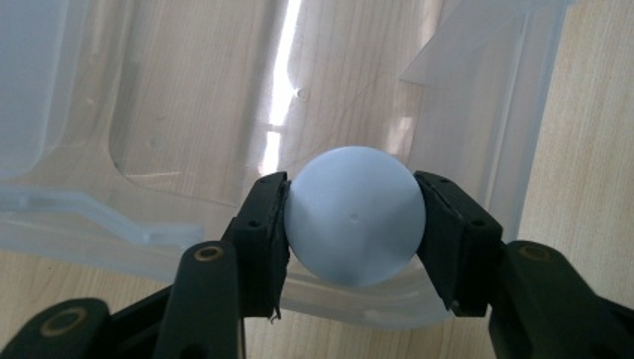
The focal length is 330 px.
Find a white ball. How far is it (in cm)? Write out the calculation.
Location: (355, 204)
Opposite edges: (284, 216), (425, 216)
Size in the image = 425 − 284 = 141 px
Actual size ≈ 3.9 cm
Distance = focal length × actual size ÷ size in the image = 330 × 3.9 ÷ 141 = 9.1 cm
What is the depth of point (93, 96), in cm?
18.8
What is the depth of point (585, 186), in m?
0.185
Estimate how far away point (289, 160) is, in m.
0.187
